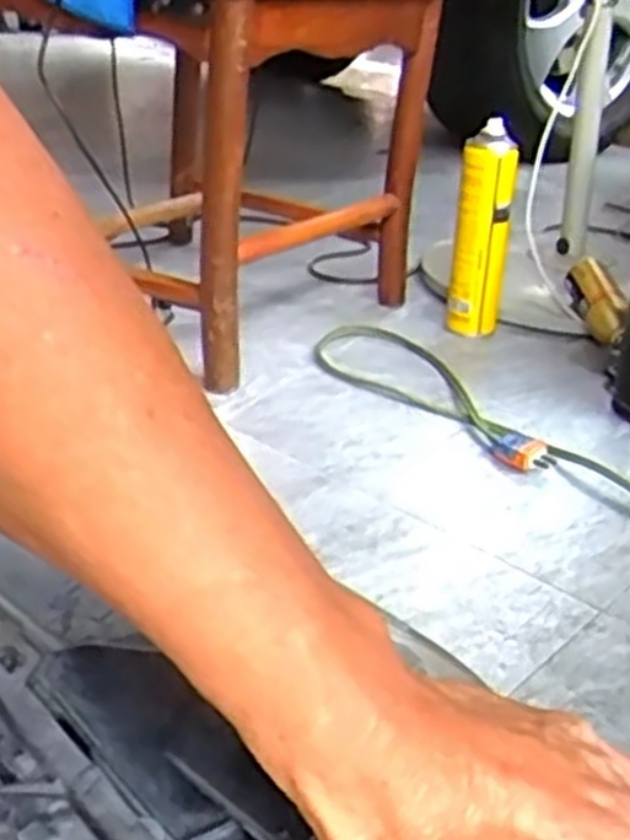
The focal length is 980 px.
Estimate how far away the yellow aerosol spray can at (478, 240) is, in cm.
123.5
